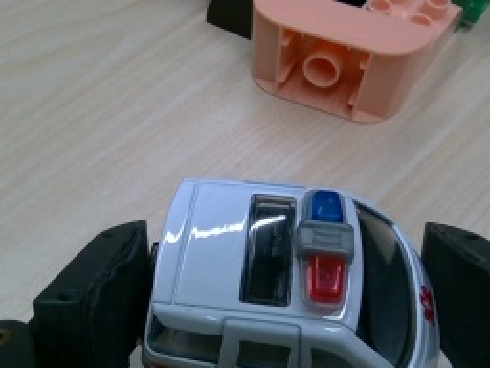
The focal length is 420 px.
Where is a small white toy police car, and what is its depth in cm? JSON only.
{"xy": [291, 319], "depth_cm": 7.2}
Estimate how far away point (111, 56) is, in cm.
17.5
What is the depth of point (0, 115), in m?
0.159
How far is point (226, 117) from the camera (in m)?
0.160
